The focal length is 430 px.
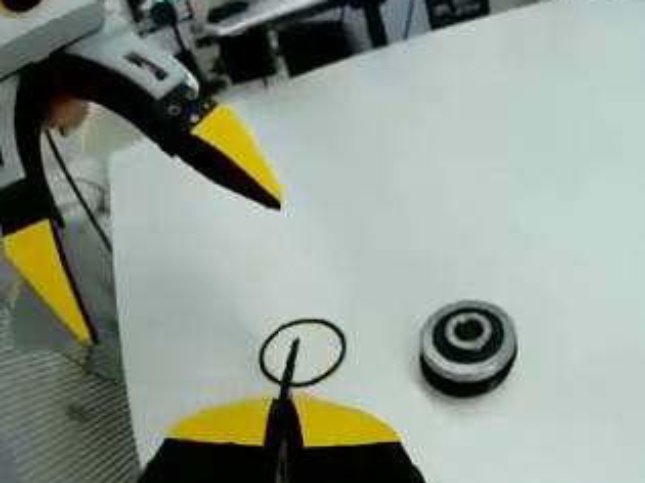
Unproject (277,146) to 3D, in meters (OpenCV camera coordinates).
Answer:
(-0.045, -0.096, 0.428)

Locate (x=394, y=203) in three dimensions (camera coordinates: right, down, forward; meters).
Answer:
(0.050, -0.026, 0.301)

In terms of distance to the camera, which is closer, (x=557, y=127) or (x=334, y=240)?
(x=334, y=240)

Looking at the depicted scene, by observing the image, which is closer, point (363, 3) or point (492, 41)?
point (492, 41)

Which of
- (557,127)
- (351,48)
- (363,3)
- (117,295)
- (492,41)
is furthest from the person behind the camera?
(351,48)

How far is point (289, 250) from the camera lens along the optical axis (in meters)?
0.283

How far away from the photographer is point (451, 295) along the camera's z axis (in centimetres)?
22.0

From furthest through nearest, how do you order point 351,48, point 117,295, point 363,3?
point 351,48
point 363,3
point 117,295

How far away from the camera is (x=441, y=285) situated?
22.8 centimetres

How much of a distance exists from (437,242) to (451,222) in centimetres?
2.2

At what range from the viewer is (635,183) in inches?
9.76

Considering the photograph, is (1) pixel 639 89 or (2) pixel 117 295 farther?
(1) pixel 639 89

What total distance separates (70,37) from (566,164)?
33.1cm

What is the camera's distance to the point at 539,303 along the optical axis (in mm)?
199

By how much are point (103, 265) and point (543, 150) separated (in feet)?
1.246

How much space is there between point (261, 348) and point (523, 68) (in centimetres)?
46.0

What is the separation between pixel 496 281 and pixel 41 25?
0.837 feet

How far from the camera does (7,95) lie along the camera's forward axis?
0.149 metres

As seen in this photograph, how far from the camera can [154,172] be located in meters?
0.455

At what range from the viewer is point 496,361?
6.37 inches

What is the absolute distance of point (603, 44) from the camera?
19.29 inches

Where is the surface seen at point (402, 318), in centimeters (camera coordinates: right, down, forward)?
(4.1, 4.0, 21.6)
